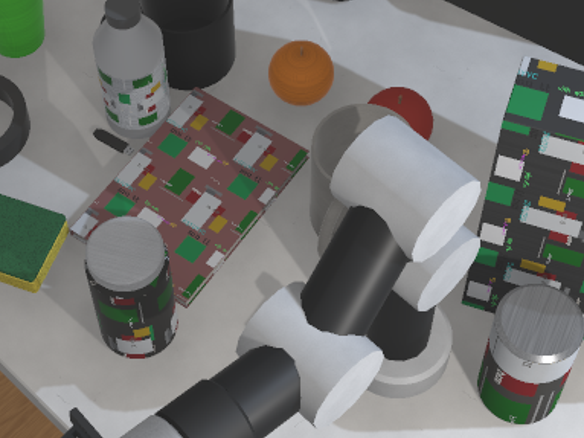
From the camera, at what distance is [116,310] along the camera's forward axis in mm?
1081

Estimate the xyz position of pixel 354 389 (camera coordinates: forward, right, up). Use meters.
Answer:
(0.938, 0.042, -0.114)

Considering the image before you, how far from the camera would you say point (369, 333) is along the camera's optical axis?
1.114m

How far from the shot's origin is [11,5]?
1.243 m

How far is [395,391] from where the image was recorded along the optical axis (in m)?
1.127

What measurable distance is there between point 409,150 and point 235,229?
0.336 m

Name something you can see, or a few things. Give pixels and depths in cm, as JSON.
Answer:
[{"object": "jar", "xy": [131, 287], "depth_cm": 105.4}]

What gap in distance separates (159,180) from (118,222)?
16.7cm

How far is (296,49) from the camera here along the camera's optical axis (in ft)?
4.127

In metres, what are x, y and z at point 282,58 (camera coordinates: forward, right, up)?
(1.256, -0.008, 0.144)

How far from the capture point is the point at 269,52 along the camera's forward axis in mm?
1325

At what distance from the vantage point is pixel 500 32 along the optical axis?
133.8 centimetres

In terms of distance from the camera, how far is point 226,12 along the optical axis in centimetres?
124.2
